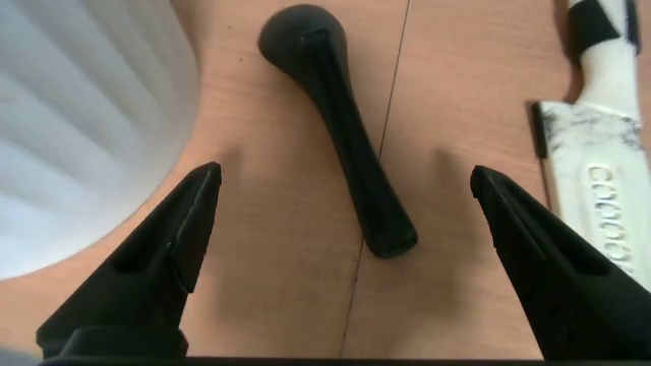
shallower of the spot at pixel (364, 21) and the spot at pixel (589, 223):
The spot at pixel (589, 223)
the spot at pixel (204, 323) distance from lens:
0.144 m
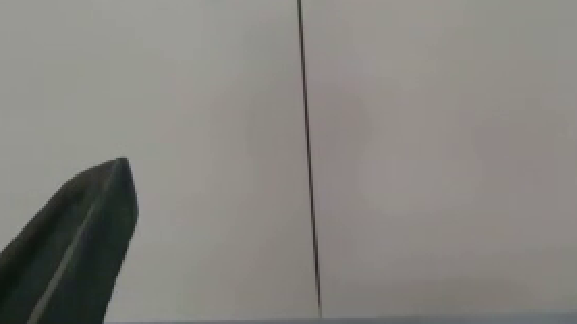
shallower of the spot at pixel (156, 17) and the spot at pixel (447, 246):
The spot at pixel (156, 17)
the spot at pixel (368, 310) distance from lens:
0.775 m
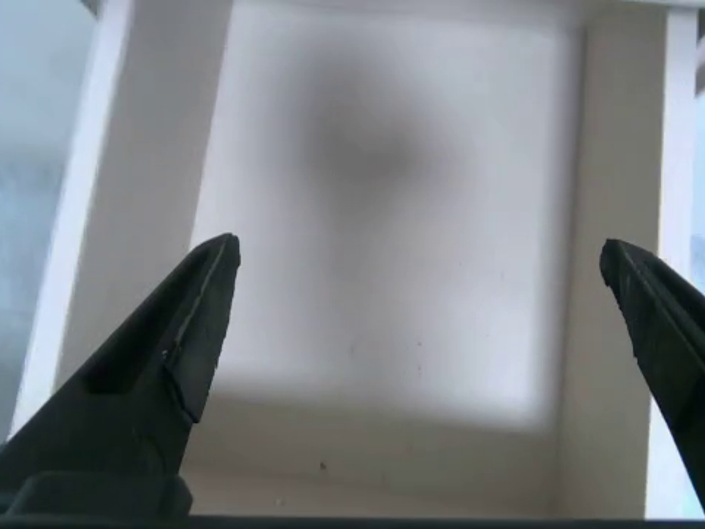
the spot at pixel (362, 416) distance from lens:
0.393 m
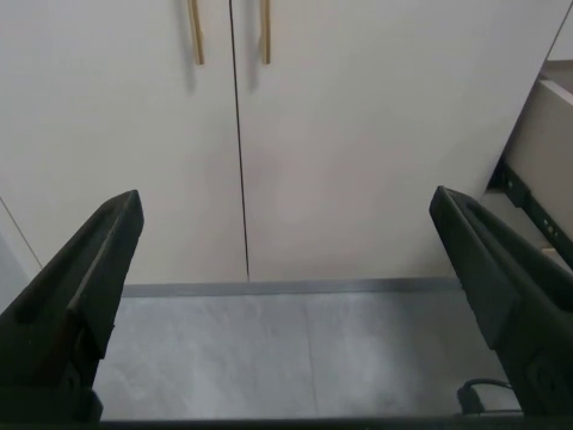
the spot at pixel (136, 92) distance from lens:
0.499 m
